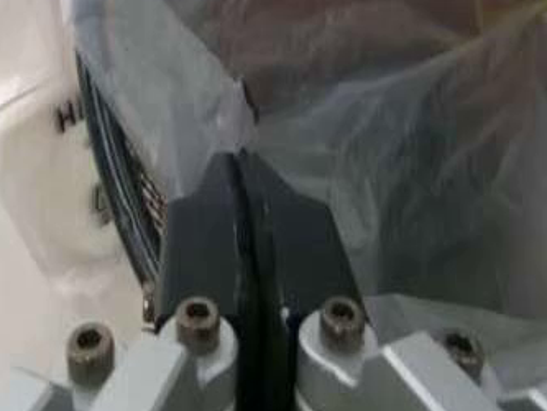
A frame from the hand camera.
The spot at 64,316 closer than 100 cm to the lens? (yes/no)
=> Yes.
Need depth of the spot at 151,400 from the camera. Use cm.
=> Around 7.1 cm.
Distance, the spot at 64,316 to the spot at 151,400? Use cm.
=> Around 45.6 cm, point to point.
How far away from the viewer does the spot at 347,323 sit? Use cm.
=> Its depth is about 9.5 cm.
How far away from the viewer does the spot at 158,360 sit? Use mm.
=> It's about 77 mm away.
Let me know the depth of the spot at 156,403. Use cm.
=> 7.1 cm from the camera.
